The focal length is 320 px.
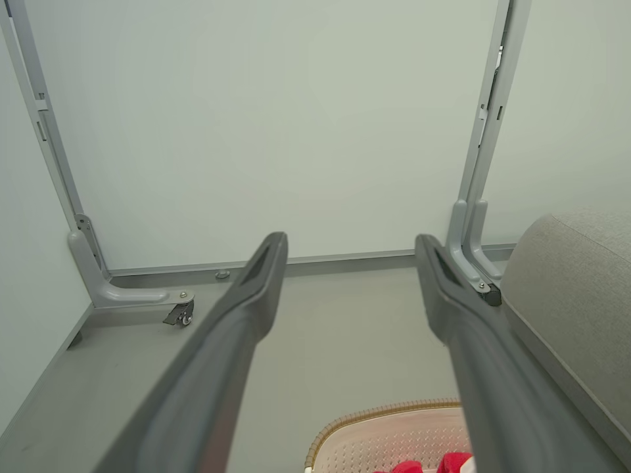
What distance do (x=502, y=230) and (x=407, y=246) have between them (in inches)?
12.23

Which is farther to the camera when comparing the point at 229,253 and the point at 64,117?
the point at 229,253

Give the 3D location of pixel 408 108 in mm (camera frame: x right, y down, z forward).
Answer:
(222, -306, 741)

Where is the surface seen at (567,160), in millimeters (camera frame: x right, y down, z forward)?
(729, -219, 857)

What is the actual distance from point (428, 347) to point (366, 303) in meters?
0.195

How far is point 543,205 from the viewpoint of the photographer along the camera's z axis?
0.920 meters

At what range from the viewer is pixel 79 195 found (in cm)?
74.2

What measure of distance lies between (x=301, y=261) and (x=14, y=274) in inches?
22.85

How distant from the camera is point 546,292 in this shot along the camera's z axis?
567 mm

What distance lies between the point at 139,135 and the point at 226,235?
29.4 centimetres

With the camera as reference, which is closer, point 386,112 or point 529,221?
point 386,112

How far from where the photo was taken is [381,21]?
0.648 m

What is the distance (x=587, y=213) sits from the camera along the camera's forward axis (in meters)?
0.558

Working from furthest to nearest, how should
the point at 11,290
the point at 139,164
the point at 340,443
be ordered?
1. the point at 139,164
2. the point at 11,290
3. the point at 340,443

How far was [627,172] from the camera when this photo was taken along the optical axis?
0.901m

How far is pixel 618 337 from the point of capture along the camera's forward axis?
43.3cm

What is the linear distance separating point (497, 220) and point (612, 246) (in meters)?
0.460

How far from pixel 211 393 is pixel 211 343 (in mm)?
10

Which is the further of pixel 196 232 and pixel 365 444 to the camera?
pixel 196 232

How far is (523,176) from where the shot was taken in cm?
86.5

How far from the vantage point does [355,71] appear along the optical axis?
27.14 inches

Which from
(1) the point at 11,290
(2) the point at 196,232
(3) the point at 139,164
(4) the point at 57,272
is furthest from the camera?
(2) the point at 196,232

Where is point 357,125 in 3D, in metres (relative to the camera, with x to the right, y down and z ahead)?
(0.101, -0.263, 0.746)
